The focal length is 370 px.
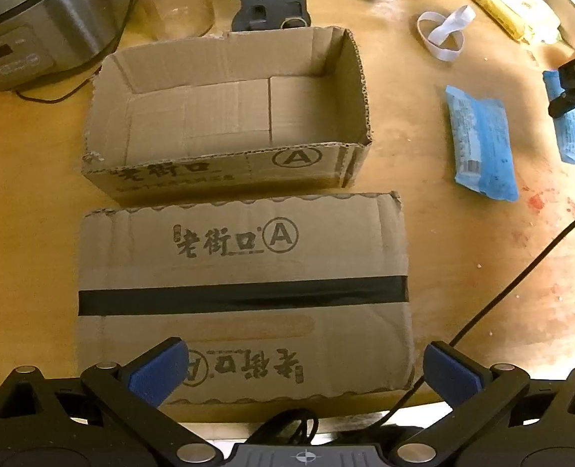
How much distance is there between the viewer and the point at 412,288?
12.51 inches

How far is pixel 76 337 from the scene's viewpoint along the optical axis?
0.22m

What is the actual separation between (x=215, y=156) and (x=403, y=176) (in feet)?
0.60

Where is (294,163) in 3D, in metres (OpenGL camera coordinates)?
(0.005, 0.054, -0.286)

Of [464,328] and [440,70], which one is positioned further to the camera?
[440,70]

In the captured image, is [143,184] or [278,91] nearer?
[143,184]

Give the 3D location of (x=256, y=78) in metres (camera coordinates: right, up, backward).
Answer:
(-0.034, 0.162, -0.365)

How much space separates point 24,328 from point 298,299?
0.973 feet

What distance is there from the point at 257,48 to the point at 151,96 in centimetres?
12.6

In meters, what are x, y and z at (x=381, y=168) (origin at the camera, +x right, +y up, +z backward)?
(0.090, 0.063, -0.347)

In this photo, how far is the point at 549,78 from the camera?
0.951 feet

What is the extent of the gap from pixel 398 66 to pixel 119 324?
1.240 feet

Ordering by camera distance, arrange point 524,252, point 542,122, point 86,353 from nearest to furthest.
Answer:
1. point 86,353
2. point 524,252
3. point 542,122

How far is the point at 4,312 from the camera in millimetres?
310

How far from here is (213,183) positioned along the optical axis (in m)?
0.31

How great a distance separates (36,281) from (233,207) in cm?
24.4

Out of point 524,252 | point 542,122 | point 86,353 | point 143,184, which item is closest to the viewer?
point 86,353

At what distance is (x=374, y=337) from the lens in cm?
22.3

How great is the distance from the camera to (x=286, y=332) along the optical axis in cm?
22.4

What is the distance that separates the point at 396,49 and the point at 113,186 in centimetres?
34.0

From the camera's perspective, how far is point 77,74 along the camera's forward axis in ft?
1.25

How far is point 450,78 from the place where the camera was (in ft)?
1.24

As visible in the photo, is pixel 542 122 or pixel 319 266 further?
pixel 542 122
